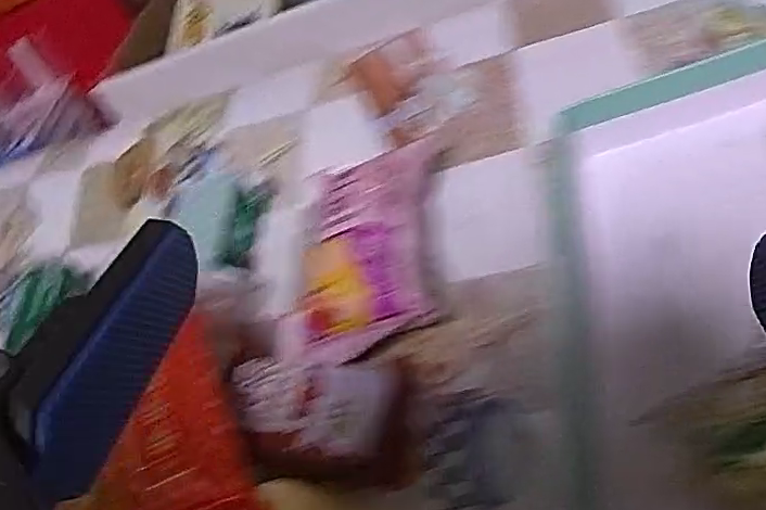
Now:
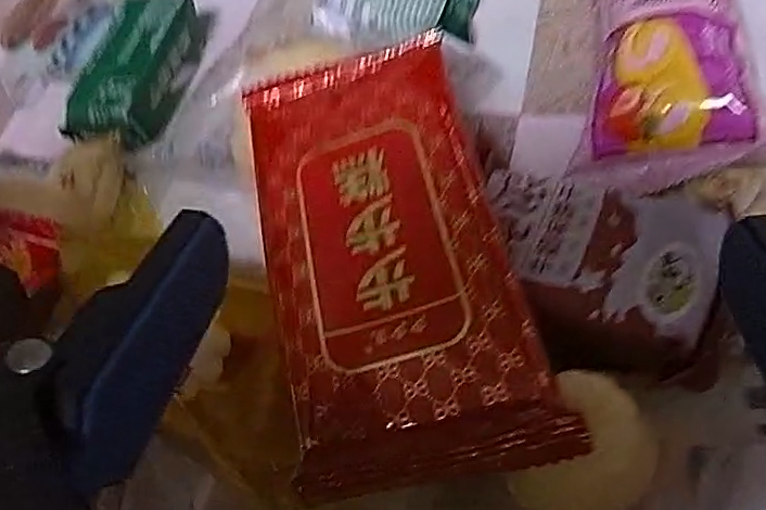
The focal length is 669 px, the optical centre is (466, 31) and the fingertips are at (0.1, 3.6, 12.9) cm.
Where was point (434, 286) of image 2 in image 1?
[186, 438]
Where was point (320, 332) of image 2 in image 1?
[134, 469]
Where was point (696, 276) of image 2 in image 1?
[360, 413]
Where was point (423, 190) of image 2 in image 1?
[181, 383]
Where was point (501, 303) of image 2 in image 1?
[217, 443]
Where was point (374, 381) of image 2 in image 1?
[159, 491]
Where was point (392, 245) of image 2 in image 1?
[166, 417]
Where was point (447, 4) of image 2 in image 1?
[222, 246]
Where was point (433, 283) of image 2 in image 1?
[185, 437]
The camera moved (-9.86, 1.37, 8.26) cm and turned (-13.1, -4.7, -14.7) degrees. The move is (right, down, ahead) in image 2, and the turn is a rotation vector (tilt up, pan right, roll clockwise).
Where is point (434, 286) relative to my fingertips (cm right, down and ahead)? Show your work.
Same point in image 1: (186, 438)
Lens distortion: too large to triangulate
Depth by eye ≈ 13.0 cm
Right of the camera ≈ -0.7 cm
Down from the camera ≈ 5.2 cm
Offset = (right, down, depth) − fingertips = (-0.7, 5.2, 13.0) − (0.1, 3.6, 12.9) = (-0.8, 1.6, 0.1) cm
Is that point where the fingertips would close? maybe
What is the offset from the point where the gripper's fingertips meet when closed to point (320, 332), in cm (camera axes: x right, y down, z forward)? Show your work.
Same point in image 1: (134, 469)
Lens distortion: too large to triangulate
Depth by eye ≈ 12.7 cm
Right of the camera ≈ -3.0 cm
Down from the camera ≈ 6.3 cm
Offset = (right, down, depth) − fingertips = (-3.0, 6.3, 12.7) − (0.1, 3.6, 12.9) = (-3.1, 2.7, -0.2) cm
Is that point where the fingertips would close? no
